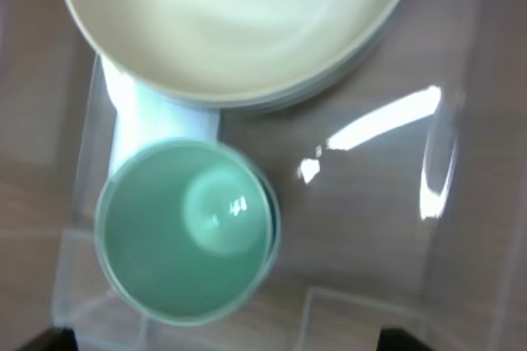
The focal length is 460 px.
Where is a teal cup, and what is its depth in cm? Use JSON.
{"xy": [186, 224], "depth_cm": 26.8}
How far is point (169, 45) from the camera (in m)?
0.254
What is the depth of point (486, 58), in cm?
26.2
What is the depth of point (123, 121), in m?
0.316
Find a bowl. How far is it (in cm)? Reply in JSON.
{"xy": [230, 16], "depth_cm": 26.4}
